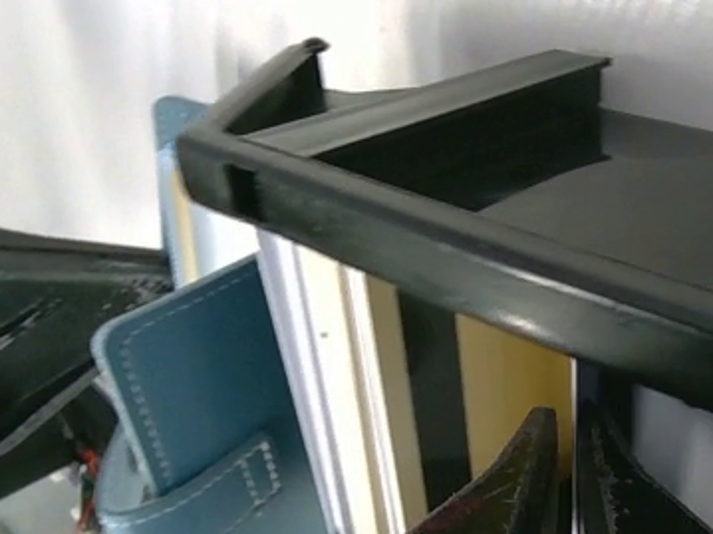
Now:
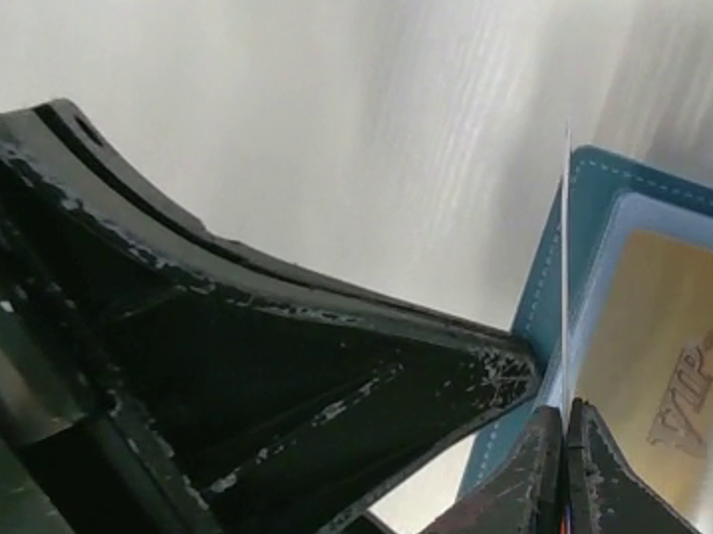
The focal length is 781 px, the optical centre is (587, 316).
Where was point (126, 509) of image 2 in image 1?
out of view
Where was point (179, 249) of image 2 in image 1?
out of view
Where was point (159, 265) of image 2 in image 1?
out of view
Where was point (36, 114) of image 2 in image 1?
out of view
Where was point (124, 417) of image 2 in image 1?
out of view
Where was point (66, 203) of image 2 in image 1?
out of view
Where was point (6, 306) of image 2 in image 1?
out of view
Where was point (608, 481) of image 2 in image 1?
on the gripper
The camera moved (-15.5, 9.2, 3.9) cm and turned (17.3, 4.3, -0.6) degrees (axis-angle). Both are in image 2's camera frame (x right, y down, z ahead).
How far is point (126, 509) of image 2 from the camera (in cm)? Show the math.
In image 1: out of view, so can't triangulate
Depth ~ 14.2 cm
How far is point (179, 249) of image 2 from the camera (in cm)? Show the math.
In image 1: out of view, so can't triangulate
Depth ~ 14.6 cm
